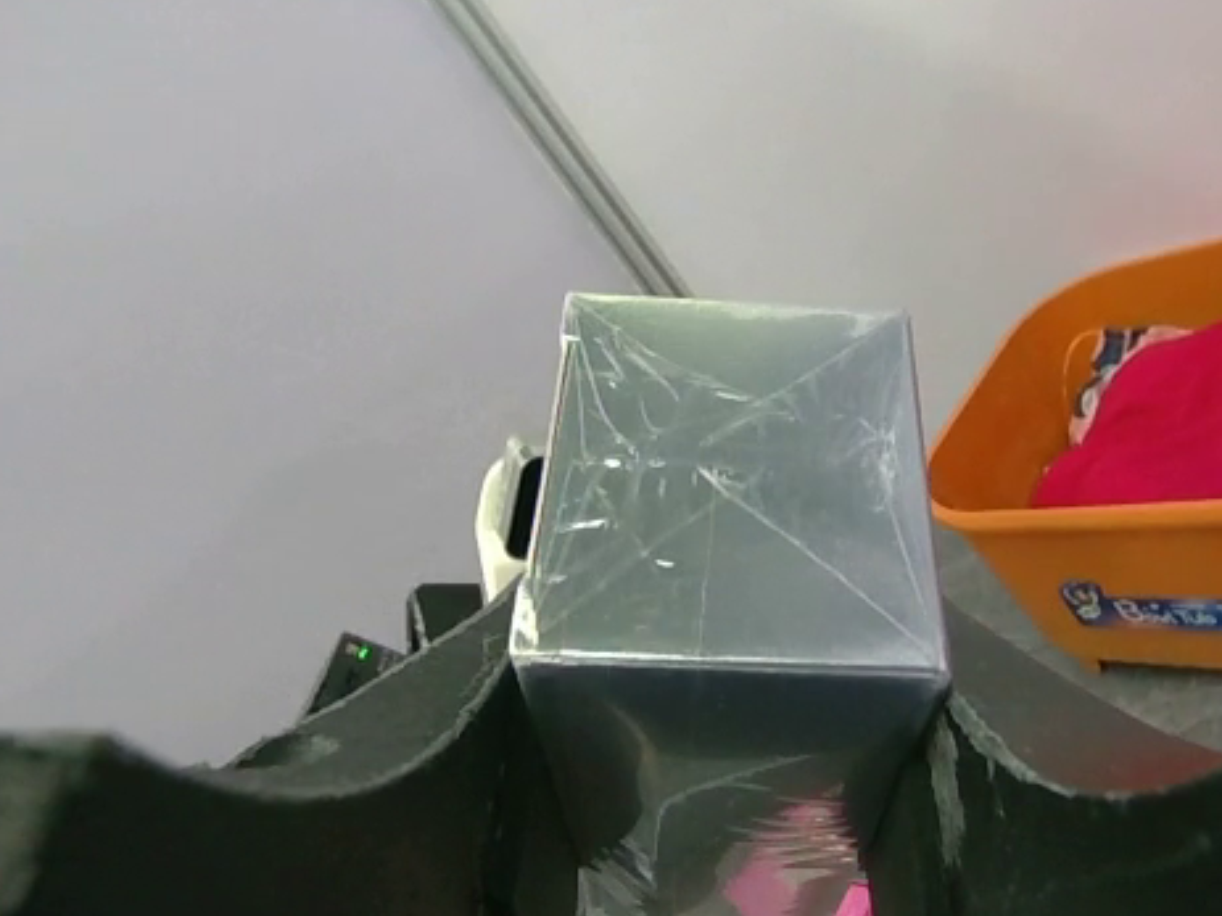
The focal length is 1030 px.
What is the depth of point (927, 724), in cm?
8.0
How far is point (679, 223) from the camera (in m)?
1.022
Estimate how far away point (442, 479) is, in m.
0.919
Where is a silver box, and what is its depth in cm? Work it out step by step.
Pixel: (732, 648)
Edges: (515, 663), (946, 663)
Size in the image = 946 - 515 = 431 px
Real size: about 3.7 cm
Distance from the camera = focal length * real size / size in the image = 1030 * 3.7 / 431 = 8.8 cm
